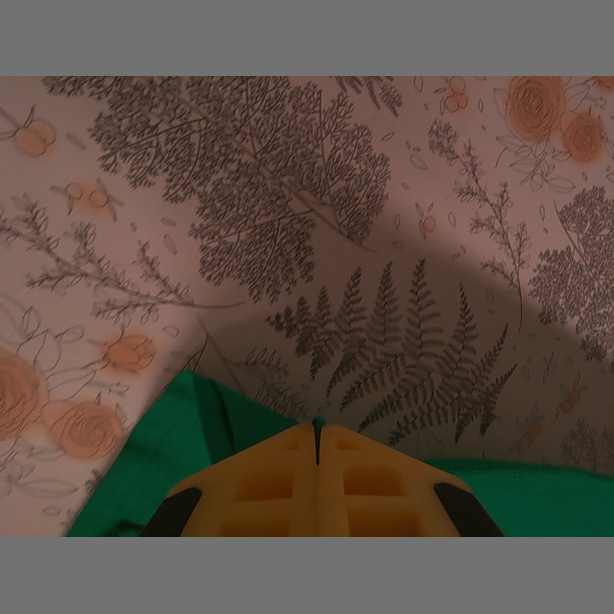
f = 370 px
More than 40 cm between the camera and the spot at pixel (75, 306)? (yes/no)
No

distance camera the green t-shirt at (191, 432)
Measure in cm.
17.3 cm

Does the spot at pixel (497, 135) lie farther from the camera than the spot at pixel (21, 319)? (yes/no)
Yes

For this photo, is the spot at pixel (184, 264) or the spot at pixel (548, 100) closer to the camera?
The spot at pixel (184, 264)

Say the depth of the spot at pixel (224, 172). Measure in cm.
16.7 cm

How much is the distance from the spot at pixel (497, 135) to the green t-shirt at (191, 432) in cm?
22.2 cm

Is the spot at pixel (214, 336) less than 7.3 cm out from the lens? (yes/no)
No

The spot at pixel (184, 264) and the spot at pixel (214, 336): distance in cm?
3.6 cm

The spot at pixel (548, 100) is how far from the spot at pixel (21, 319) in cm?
28.8 cm

